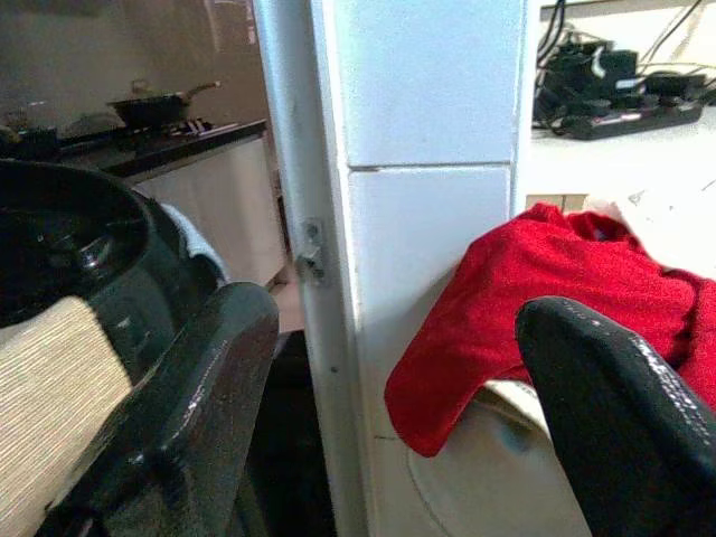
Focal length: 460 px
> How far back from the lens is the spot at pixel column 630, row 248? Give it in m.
0.336
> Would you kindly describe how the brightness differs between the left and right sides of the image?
The left side is fairly dark, while the right side is much brighter.
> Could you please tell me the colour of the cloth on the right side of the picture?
Bright red
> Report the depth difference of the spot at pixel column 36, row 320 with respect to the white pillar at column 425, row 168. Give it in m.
-0.150
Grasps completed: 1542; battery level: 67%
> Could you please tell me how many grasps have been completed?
A total of 1542 grasps have been completed.
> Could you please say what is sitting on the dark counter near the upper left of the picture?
It is a dark frying pan with a handle, sitting on a stove.
